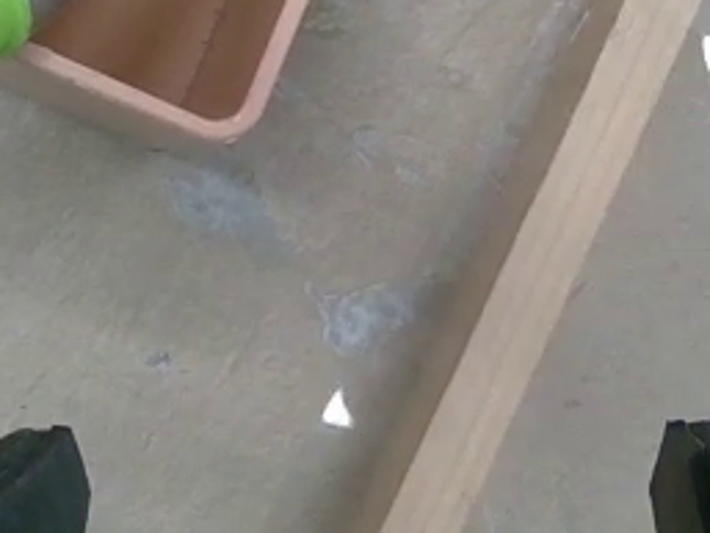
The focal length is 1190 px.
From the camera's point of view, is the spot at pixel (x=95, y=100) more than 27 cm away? nope
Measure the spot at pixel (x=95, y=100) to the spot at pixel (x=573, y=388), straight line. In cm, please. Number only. 13.1
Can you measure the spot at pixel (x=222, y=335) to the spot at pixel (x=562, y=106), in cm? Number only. 8.1
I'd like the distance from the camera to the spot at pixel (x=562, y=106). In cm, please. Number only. 23.7
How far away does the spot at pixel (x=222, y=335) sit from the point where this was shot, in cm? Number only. 22.5
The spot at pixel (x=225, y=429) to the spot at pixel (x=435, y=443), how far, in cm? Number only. 4.2
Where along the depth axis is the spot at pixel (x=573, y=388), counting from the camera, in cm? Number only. 24.2
